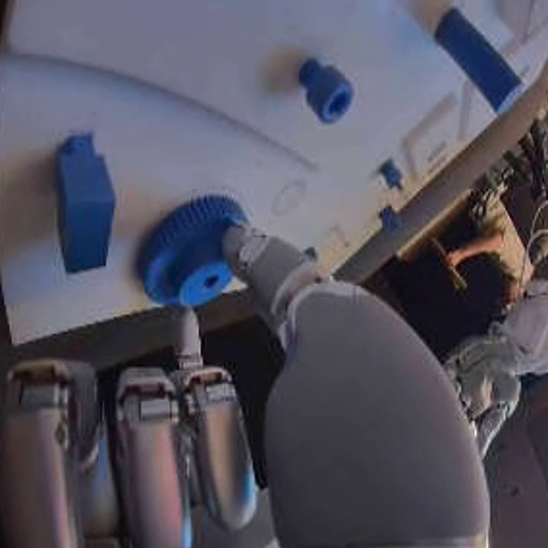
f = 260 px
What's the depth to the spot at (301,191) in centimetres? Estimated at 16.5 cm.
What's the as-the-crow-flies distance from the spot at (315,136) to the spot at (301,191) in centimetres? I'd say 5.4 cm.
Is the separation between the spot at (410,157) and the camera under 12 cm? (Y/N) N.
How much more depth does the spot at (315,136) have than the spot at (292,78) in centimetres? By about 3.3 cm.
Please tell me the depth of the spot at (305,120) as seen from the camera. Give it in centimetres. Depth: 10.0 cm.
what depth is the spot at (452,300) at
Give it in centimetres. Depth: 223.9 cm.
